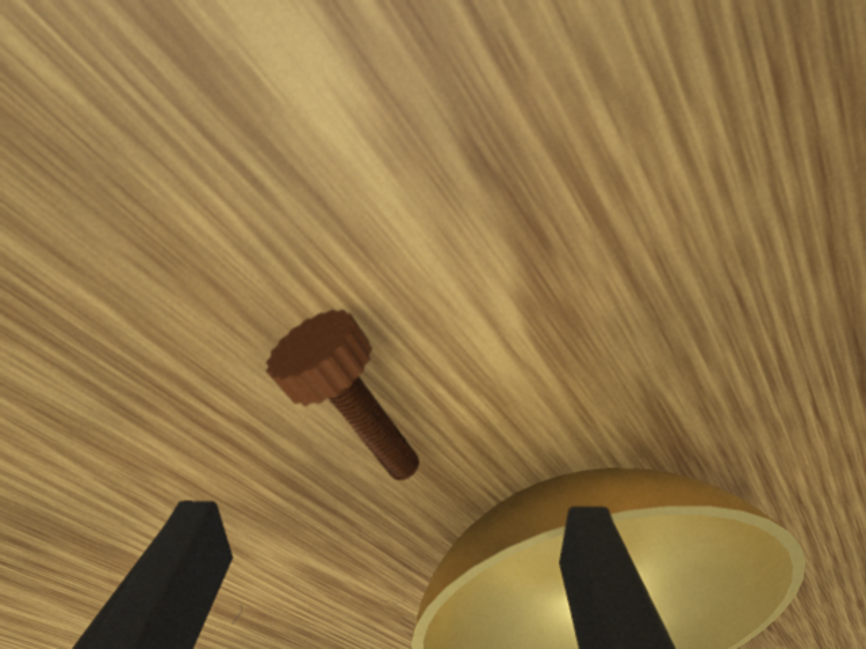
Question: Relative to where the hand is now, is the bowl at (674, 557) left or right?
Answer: right

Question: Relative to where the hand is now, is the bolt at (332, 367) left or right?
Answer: left

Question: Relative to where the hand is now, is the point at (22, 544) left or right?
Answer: left

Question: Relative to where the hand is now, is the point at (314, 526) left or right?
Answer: left

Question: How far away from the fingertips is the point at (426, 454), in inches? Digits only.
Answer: 1.3

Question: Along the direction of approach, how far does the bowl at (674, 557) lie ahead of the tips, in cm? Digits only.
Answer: 3.7

